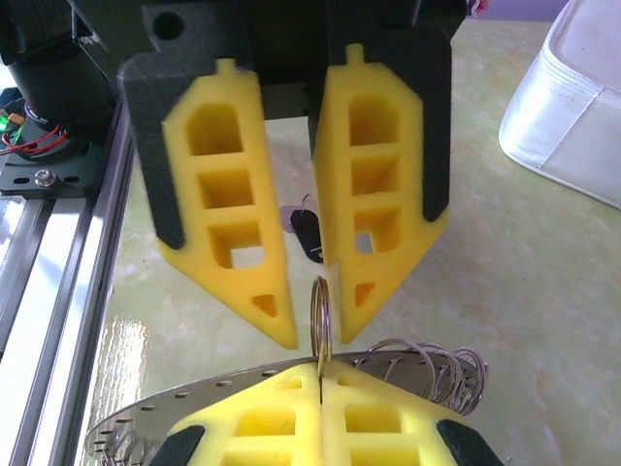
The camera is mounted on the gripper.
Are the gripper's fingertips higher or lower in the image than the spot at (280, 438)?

In the image, the gripper's fingertips appear higher than the spot at (280, 438).

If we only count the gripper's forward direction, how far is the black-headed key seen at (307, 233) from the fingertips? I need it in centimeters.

19.1 centimeters more.

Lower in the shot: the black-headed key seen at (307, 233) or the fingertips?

The fingertips are lower in the shot.

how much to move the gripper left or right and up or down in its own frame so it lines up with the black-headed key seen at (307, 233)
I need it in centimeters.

You'd move 0.7 centimeters left and 4.8 centimeters down.

